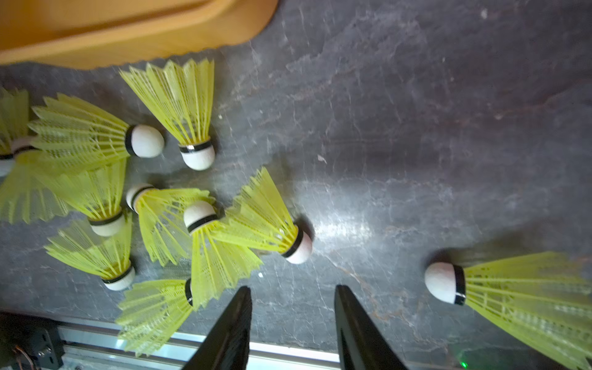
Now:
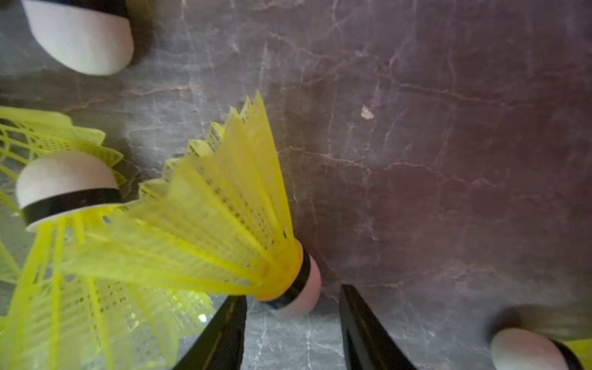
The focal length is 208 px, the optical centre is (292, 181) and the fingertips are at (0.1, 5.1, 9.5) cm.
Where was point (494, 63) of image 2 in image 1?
[379, 121]
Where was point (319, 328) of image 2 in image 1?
[322, 275]
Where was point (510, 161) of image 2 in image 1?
[404, 166]
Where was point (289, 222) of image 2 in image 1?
[289, 217]
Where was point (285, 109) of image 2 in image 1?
[281, 164]
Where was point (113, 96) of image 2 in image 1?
[208, 173]
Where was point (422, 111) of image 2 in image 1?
[348, 151]
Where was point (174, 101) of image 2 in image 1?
[233, 170]
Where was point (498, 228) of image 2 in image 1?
[410, 204]
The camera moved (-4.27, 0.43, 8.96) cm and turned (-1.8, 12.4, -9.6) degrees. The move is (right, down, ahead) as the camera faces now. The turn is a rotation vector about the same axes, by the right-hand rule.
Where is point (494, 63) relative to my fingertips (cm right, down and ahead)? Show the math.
Same point in image 1: (379, 121)
Lens distortion: small
With the camera's turn undone = (379, 121) rotated by (1.8, -12.4, 9.6) degrees = (339, 129)
Parallax in x = 339 - 494 = -155 px
Pixels from centre = 339 - 292 = 47 px
Depth = (focal length * move right - pixels from centre * move ahead) / parallax = (208 * (-4.27) - 47 * 8.96) / (-155) = (-888.16 - 421.12) / (-155) = -1309.28 / (-155) = 8.4 cm
Right of the camera ~ 8.3 cm
Down from the camera ~ -4.5 cm
From the fingertips = (right, down, depth) - fingertips = (8.3, -4.5, 8.4) - (0.1, 5.1, 9.5) = (8.2, -9.6, -1.1) cm
Would the fingertips close on that exact spot? no
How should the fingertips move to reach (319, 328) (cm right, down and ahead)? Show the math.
Same point in image 1: (322, 275)
Lens distortion: small
With the camera's turn undone = (322, 275) rotated by (1.8, -12.4, 9.6) degrees = (262, 267)
Parallax in y = 267 - 328 = -61 px
Pixels from centre = 267 - 181 = 86 px
Depth = (focal length * move down - pixels from centre * move ahead) / parallax = (208 * 0.43 - 86 * 8.96) / (-61) = (89.44 - 770.56) / (-61) = -681.12 / (-61) = 11.2 cm
Right of the camera ~ 1.5 cm
Down from the camera ~ 7.4 cm
From the fingertips = (right, down, depth) - fingertips = (1.5, 7.4, 11.2) - (0.1, 5.1, 9.5) = (1.4, 2.3, 1.7) cm
Would the fingertips close on that exact spot? no
